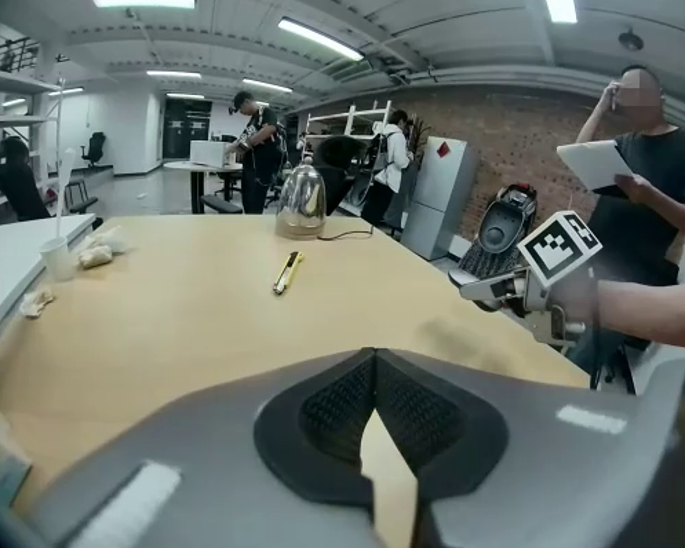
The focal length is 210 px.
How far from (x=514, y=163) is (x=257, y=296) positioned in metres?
2.892

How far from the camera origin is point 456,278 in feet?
1.040

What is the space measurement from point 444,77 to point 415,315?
334.3 centimetres

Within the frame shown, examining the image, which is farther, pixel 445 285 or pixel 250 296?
pixel 445 285

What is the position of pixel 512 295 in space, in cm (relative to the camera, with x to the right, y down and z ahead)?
(23.2, 3.6, 23.4)

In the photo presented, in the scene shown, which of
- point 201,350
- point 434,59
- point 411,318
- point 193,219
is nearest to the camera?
point 201,350

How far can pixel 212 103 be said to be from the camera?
4.332 metres

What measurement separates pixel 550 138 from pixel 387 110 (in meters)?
2.151

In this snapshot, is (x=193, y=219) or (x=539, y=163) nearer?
(x=193, y=219)

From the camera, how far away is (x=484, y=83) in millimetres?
1595

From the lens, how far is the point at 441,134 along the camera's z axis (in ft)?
7.810

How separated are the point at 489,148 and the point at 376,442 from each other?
3048 mm

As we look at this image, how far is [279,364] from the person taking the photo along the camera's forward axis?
0.266 m

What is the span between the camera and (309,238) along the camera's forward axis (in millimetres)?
624

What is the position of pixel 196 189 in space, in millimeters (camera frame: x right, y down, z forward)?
(-1602, -862, 1939)

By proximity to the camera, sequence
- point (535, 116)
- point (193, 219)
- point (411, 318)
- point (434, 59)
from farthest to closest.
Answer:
point (434, 59)
point (535, 116)
point (193, 219)
point (411, 318)

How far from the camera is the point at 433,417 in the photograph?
0.069 metres

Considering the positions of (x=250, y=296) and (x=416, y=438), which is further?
(x=250, y=296)

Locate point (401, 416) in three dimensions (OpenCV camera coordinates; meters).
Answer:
(0.026, 0.068, 0.088)

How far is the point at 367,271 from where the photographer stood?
1.690ft

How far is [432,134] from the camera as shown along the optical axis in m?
2.498

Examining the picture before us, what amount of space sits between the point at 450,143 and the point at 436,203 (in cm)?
70.5

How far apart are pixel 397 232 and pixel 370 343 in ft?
9.805
